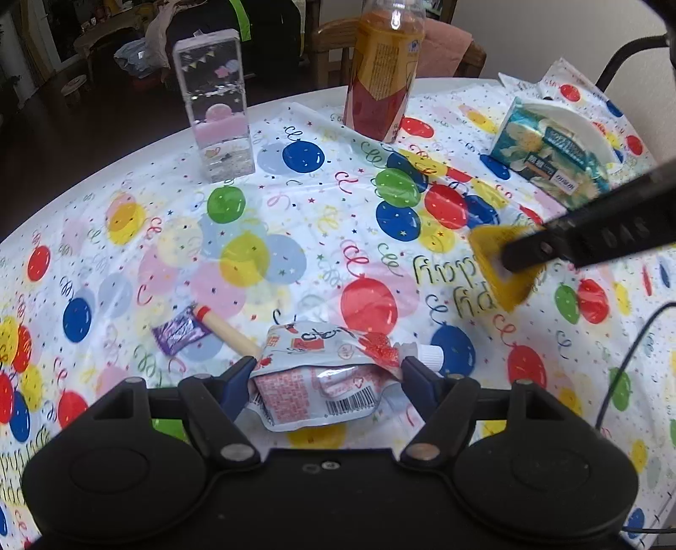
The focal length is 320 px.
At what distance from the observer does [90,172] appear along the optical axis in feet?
4.019

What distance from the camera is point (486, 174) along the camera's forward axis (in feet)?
1.060

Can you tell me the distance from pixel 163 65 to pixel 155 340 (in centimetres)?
161.4

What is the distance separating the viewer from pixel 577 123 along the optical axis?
0.246 m

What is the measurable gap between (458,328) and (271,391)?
0.540ft

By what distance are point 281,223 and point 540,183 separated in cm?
32.1

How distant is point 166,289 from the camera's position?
236 millimetres

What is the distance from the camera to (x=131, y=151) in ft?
4.232

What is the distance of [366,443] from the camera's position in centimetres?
19.7

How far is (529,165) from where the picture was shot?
1.019ft

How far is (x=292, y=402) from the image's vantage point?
0.456 ft

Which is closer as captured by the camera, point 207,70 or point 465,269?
point 207,70

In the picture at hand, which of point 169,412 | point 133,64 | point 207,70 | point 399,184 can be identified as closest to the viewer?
point 169,412

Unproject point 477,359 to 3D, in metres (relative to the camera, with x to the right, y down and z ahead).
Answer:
(0.116, 0.057, 0.227)

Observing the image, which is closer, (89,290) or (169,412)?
(169,412)

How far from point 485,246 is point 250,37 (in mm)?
1681

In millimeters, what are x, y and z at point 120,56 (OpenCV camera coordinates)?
(-1470, -1599, 1352)

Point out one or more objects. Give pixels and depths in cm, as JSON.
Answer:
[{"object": "balloon tablecloth", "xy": [254, 203], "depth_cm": 27.9}, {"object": "white pouch", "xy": [325, 381], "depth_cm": 13.9}, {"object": "wooden stick", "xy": [228, 332], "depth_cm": 21.9}, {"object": "purple wrapper", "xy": [180, 330], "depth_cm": 21.7}]
